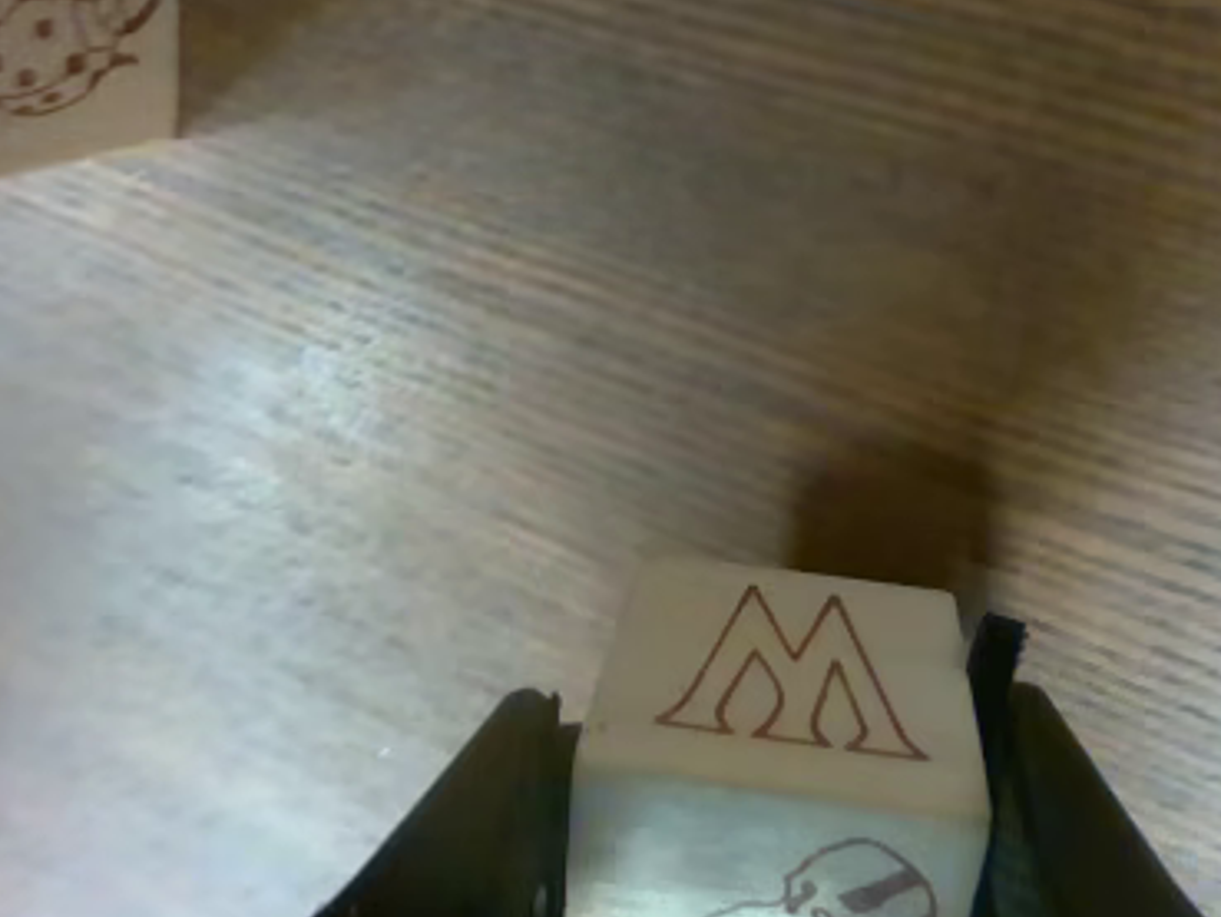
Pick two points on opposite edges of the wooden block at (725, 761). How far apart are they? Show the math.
True size ≈ 2.9 cm
Opposite edges: (577, 761), (981, 761)
Apparent size = 981 − 577 = 404 px
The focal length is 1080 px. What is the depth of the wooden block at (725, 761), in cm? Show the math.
Depth = focal length × true size / apparent size = 1080 × 2.9 / 404 = 7.8 cm
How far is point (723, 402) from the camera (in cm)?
10.9
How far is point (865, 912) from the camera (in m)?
0.077
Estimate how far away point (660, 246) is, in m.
0.106
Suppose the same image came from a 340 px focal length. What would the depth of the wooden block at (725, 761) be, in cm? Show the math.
Depth = focal length × true size / apparent size = 340 × 2.9 / 404 = 2.4 cm
